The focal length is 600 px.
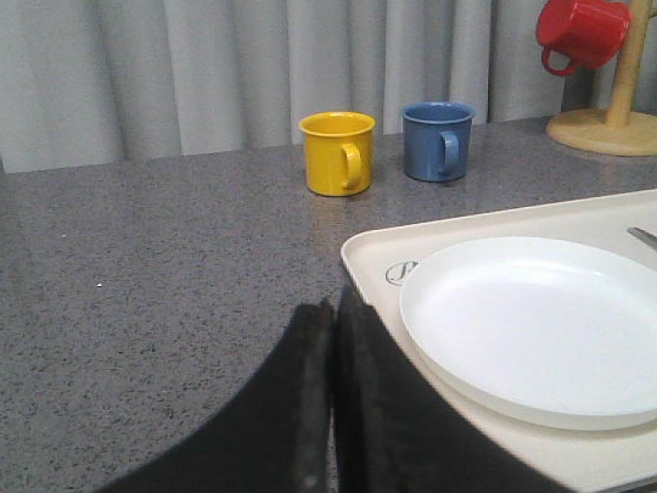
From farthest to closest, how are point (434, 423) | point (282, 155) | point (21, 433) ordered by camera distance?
1. point (282, 155)
2. point (21, 433)
3. point (434, 423)

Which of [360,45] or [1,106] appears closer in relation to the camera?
[1,106]

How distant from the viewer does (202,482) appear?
0.06 metres

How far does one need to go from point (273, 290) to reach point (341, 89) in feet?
1.27

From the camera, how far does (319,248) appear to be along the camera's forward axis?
1.671 ft

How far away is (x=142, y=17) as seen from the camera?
0.67 meters

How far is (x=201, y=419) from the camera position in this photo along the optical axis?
340 mm

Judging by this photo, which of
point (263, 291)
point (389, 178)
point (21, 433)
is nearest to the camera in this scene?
point (21, 433)

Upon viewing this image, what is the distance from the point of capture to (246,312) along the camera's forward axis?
0.43 m

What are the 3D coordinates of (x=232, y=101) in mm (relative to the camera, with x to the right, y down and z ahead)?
(-117, -177, 725)

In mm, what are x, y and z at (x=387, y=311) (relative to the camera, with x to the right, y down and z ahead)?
(41, 45, 420)

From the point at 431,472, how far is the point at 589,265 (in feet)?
1.36

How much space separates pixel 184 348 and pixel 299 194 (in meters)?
0.26

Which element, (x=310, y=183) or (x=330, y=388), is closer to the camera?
(x=330, y=388)

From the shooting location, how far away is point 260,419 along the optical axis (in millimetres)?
78

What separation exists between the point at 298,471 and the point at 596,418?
285 millimetres

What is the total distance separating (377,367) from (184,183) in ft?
1.95

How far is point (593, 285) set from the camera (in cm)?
42.9

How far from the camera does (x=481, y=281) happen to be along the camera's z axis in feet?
1.46

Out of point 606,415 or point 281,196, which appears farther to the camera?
point 281,196

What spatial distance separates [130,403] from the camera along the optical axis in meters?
0.35

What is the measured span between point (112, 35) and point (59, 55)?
0.201 feet

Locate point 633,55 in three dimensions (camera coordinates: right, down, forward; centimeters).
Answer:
(35.5, -22.3, 68.3)
